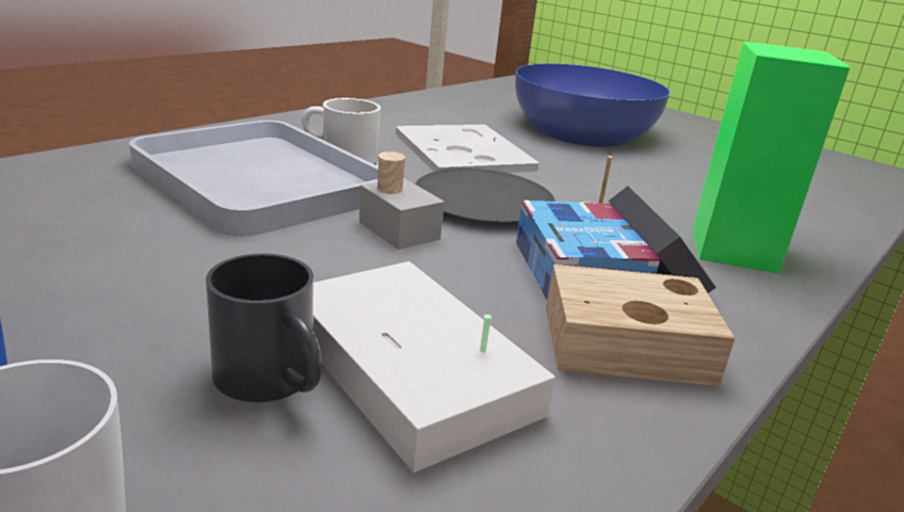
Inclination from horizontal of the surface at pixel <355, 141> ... 90°
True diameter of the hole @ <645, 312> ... 1.4 inches
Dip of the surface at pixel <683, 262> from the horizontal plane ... 90°
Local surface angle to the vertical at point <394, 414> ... 1°
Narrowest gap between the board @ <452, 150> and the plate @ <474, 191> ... 0.6 inches
